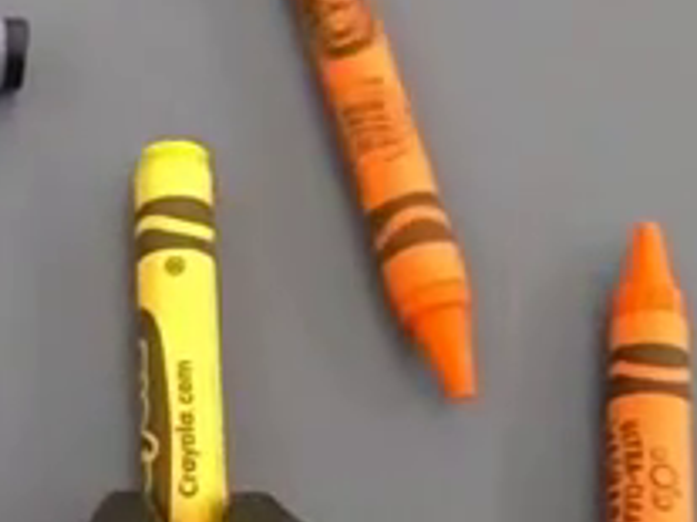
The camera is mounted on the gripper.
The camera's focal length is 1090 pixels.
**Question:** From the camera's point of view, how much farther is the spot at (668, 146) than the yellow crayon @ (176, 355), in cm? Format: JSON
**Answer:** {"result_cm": 4.9}

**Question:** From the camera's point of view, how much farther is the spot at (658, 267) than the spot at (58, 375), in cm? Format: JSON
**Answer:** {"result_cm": 2.9}

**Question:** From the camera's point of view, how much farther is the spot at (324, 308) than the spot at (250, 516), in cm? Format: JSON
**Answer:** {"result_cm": 3.2}

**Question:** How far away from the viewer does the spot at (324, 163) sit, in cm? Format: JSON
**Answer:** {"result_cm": 13.8}

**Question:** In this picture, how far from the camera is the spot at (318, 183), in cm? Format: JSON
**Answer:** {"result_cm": 13.7}

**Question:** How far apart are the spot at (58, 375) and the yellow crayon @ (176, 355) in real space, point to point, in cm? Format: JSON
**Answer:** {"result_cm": 1.3}

